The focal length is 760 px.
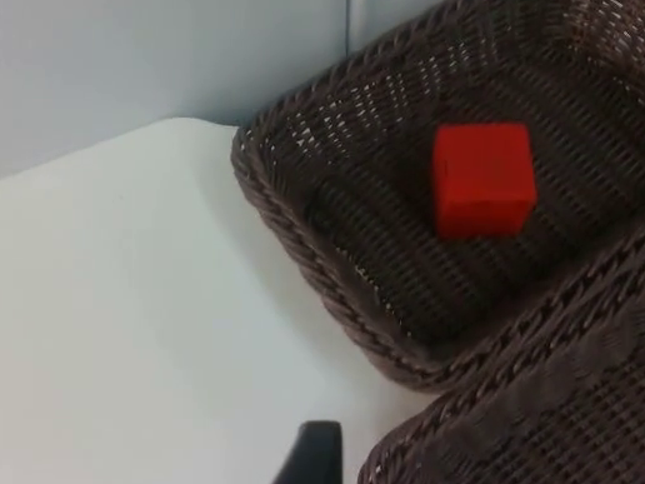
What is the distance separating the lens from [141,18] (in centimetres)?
43.2

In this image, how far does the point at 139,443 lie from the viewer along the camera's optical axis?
43.6 cm

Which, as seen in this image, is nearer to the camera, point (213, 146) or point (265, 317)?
point (265, 317)

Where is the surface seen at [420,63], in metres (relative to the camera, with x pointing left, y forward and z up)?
(-0.059, 0.468, 0.108)

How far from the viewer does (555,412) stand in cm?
42.4

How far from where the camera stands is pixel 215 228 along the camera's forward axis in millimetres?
488

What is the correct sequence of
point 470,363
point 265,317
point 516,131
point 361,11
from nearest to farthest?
point 470,363 → point 516,131 → point 265,317 → point 361,11

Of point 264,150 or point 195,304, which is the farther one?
point 195,304

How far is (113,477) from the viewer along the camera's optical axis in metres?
0.429

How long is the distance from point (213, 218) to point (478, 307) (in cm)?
17.5

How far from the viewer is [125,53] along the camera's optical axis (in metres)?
0.450

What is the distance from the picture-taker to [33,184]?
19.76 inches

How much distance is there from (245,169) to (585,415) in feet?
0.761

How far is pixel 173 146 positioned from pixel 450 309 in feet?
0.696

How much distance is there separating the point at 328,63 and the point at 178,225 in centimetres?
15.7

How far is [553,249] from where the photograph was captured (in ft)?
1.503

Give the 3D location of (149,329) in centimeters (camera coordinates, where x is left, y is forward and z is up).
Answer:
(10.4, 46.2, -5.3)

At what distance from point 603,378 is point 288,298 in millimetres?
188

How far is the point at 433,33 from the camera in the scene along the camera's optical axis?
1.497 feet

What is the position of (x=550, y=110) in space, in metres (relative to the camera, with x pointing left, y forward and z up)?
(-0.147, 0.498, 0.085)

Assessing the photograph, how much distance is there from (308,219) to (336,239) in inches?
0.85

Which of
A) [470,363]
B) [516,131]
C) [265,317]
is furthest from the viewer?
[265,317]

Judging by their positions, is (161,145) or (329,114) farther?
(161,145)
